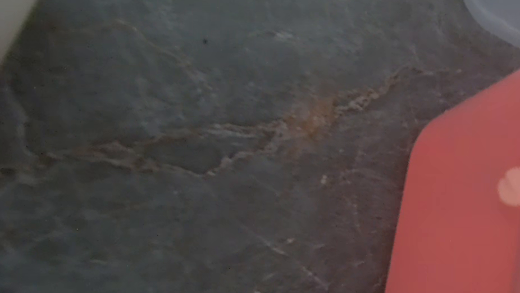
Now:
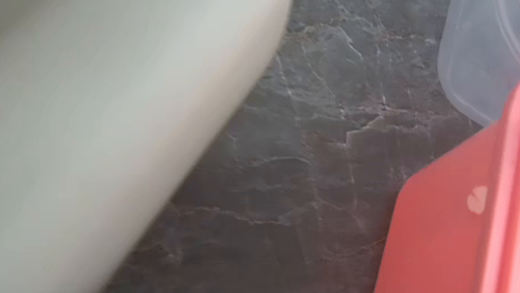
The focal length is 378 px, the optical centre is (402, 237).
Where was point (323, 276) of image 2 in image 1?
[318, 12]
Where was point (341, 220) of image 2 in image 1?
out of view
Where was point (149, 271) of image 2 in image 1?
out of view
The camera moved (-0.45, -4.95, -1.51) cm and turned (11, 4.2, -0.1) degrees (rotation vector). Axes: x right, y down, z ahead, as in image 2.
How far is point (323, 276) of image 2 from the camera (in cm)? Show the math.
Same point in image 1: (318, 12)
Lens distortion: small, but non-square pixels can throw off triangulation
Depth ≈ 12.6 cm
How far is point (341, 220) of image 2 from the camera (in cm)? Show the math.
Same point in image 1: out of view, so can't triangulate
Depth ≈ 13.2 cm
